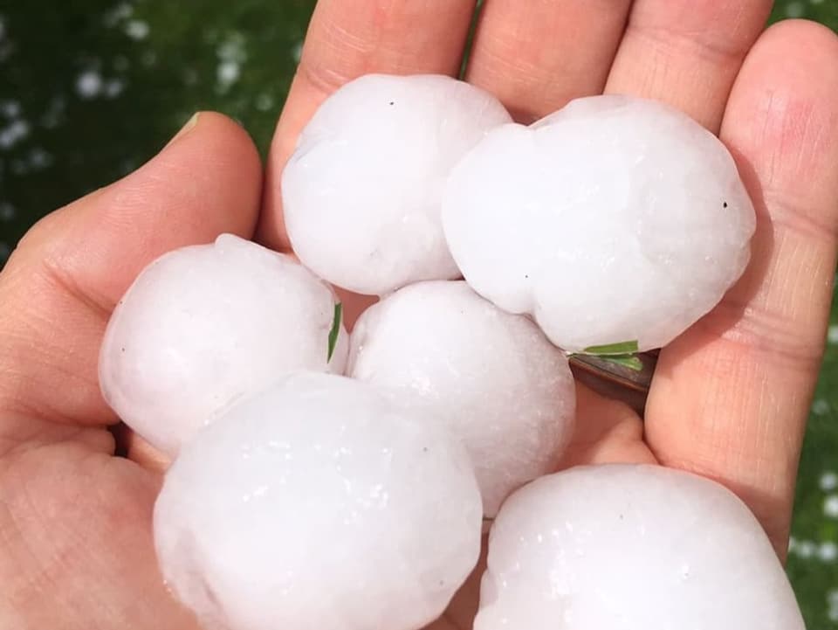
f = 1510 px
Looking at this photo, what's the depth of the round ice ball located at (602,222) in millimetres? 188
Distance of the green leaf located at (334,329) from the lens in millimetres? 198
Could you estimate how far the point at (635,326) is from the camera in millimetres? 193
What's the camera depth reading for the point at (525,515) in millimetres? 186
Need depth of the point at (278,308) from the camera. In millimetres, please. 195
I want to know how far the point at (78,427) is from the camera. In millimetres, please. 207
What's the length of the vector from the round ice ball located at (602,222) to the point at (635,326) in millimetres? 15
